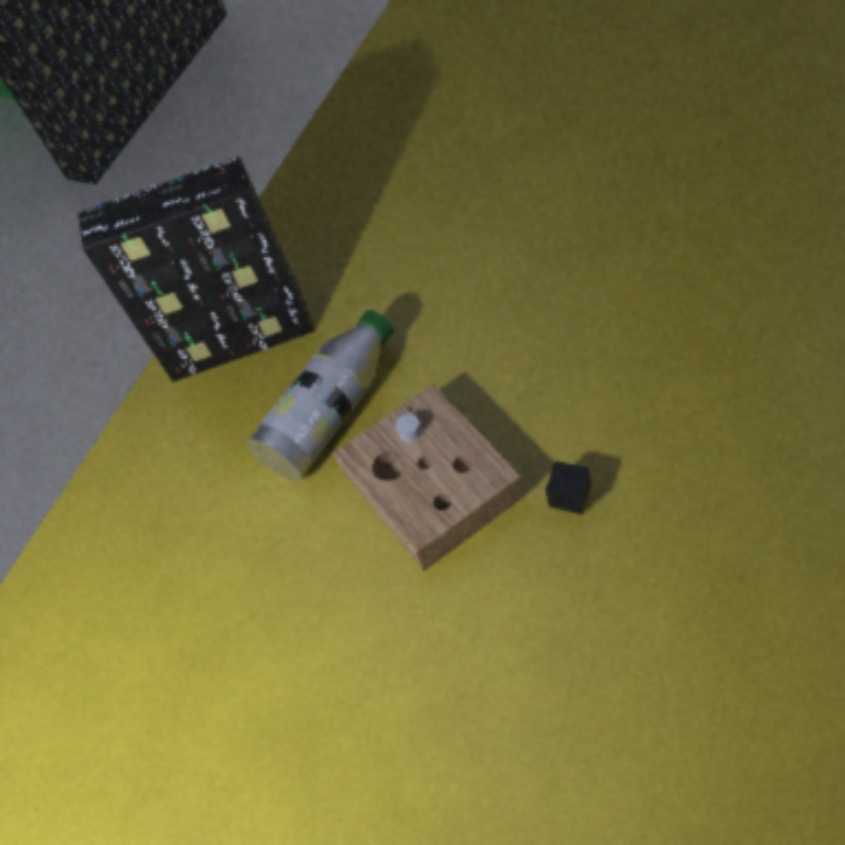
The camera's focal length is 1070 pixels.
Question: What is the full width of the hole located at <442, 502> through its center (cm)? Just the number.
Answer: 1.5

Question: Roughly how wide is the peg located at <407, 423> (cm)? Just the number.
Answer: 1.9

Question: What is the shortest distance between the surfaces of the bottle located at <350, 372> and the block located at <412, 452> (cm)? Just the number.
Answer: 1.7

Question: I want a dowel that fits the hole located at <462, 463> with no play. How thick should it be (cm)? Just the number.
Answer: 1.6

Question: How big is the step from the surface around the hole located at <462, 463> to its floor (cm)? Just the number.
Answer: 1.1

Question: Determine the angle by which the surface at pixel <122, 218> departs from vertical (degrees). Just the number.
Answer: 90

